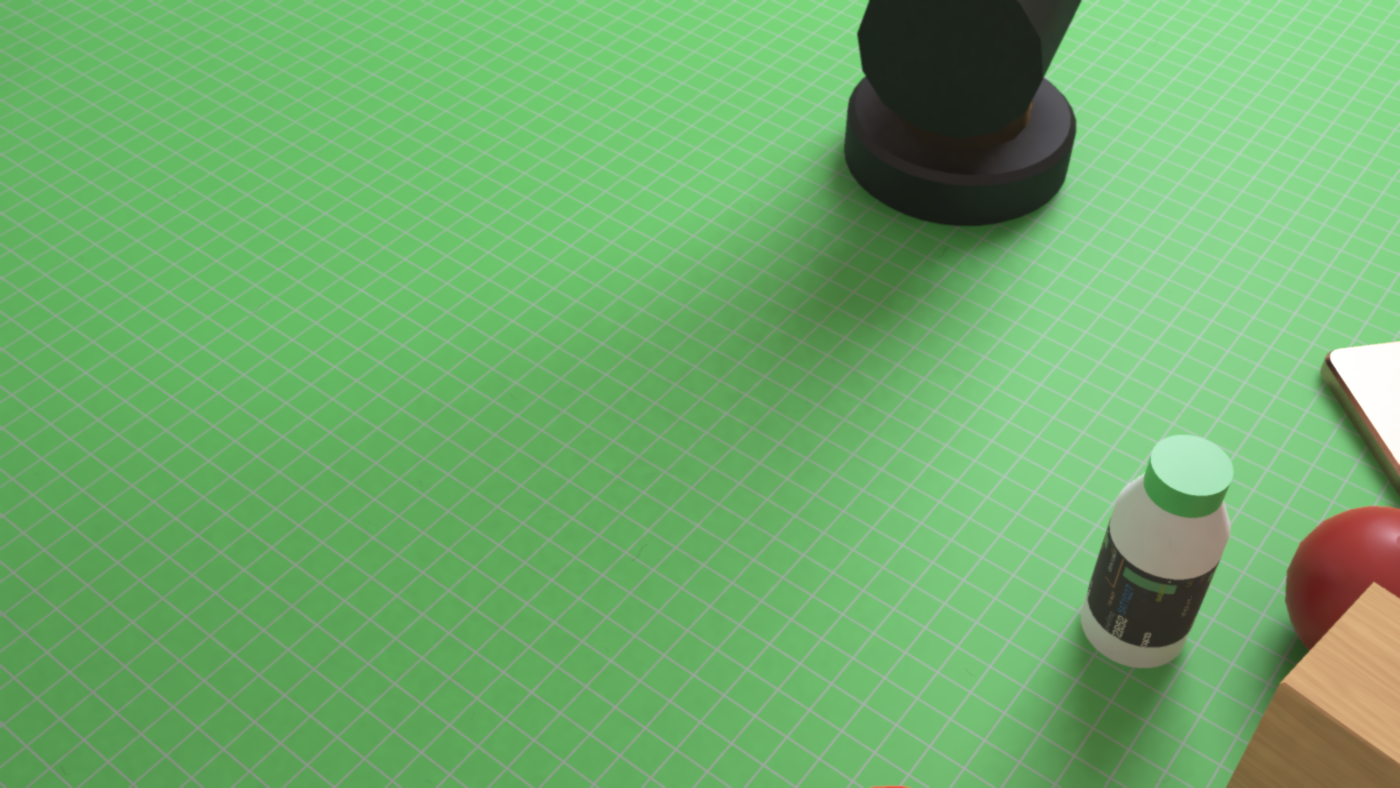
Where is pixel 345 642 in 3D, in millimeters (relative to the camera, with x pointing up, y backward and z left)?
(-104, -612, 149)

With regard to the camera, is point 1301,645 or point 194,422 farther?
point 194,422

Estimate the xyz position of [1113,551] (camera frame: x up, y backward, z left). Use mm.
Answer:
(-62, -573, -162)

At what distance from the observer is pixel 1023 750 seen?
577mm

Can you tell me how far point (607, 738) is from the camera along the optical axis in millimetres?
581

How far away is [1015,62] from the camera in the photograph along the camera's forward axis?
0.72 meters

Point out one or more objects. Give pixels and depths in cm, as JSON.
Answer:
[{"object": "bottle", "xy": [1159, 554], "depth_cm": 55.3}]

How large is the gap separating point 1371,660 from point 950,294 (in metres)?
0.31

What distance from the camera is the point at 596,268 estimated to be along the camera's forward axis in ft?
2.55

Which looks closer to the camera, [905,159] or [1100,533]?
[1100,533]

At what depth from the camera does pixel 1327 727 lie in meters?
0.49

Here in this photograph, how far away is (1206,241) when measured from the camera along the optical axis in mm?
791

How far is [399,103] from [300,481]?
0.30 meters

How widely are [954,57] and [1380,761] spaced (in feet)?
1.30

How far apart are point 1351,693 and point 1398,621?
0.128 ft

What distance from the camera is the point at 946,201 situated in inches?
30.88

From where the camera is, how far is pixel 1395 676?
0.50 metres

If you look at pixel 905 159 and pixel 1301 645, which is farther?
pixel 905 159
